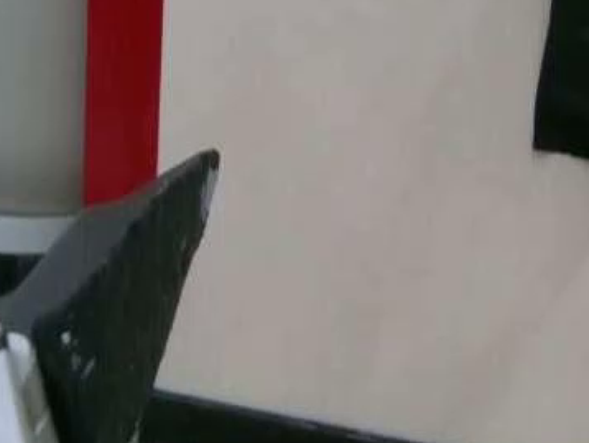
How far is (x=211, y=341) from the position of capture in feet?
1.906

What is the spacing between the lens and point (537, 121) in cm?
45.2

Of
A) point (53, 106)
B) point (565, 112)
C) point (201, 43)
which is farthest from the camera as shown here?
point (53, 106)

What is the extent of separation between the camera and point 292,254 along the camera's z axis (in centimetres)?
54.1

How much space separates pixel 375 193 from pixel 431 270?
0.079 meters

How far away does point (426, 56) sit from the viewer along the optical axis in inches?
18.57

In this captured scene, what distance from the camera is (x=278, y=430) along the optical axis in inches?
22.69

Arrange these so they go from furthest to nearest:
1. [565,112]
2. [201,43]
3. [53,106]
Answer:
1. [53,106]
2. [201,43]
3. [565,112]

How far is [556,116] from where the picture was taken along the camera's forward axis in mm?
442

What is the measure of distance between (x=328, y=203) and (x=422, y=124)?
0.108m

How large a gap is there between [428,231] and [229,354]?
0.230m

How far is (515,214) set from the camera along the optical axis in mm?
479

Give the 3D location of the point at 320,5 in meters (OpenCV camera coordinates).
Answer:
(0.025, -0.151, 0.488)

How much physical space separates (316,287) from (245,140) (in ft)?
0.425

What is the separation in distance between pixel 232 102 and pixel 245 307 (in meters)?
0.157

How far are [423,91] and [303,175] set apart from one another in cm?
13.1

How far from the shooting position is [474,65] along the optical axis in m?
0.462

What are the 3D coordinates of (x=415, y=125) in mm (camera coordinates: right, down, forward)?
(115, -67, 486)

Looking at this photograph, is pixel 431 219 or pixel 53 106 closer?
pixel 431 219

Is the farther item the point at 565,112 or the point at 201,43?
the point at 201,43

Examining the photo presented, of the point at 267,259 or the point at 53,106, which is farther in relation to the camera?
the point at 53,106

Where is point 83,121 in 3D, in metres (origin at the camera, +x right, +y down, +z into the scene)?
(-0.291, -0.107, 0.791)

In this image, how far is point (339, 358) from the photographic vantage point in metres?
0.550
